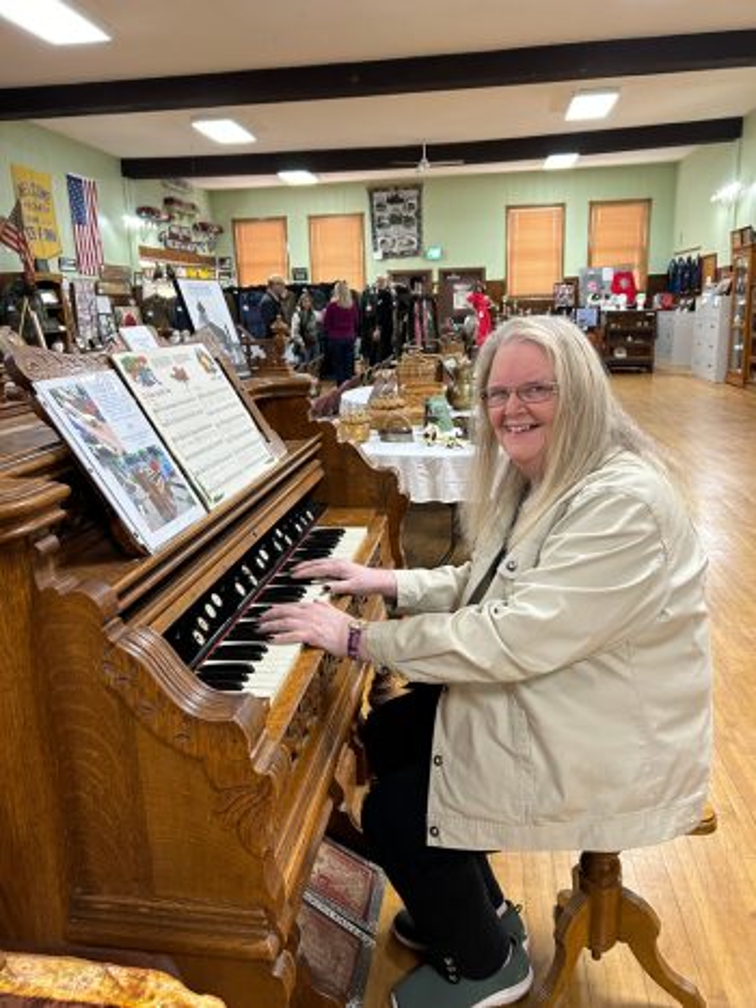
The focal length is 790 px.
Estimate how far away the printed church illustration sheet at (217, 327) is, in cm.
238.7
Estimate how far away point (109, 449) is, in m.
1.257
